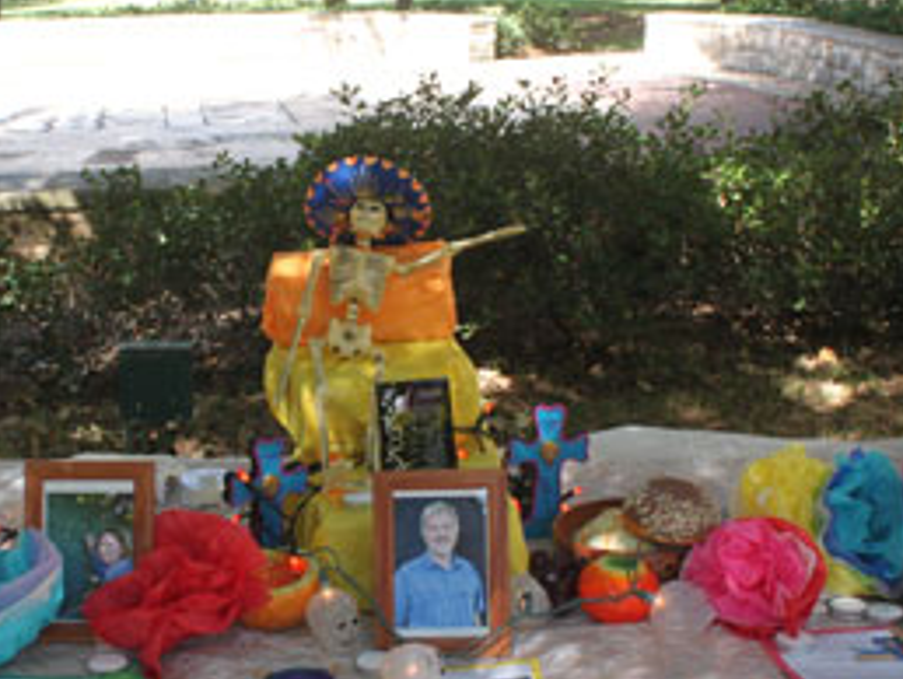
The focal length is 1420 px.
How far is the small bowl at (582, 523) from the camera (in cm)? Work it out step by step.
Opposite edges: (552, 533), (625, 533)
True span ~ 15.6 cm
Span in the image = 625 - 552 = 73 px
Depth = focal length * true span / span in the image = 1420 * 15.6 / 73 = 303.5 cm
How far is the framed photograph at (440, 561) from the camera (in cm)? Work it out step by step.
Opposite edges: (445, 470), (446, 652)
True span ~ 33.7 cm
Span in the image = sqrt((446 - 445)**2 + (652 - 470)**2) = 182 px
Depth = focal length * true span / span in the image = 1420 * 33.7 / 182 = 262.9 cm
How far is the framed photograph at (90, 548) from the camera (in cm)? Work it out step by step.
Opposite edges: (78, 458), (78, 636)
True span ~ 34.9 cm
Span in the image = 636 - 458 = 178 px
Depth = focal length * true span / span in the image = 1420 * 34.9 / 178 = 278.4 cm
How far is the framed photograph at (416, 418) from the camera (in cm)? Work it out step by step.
Opposite edges: (416, 379), (416, 471)
True span ~ 19.0 cm
Span in the image = 471 - 379 = 92 px
Depth = focal length * true span / span in the image = 1420 * 19.0 / 92 = 293.3 cm
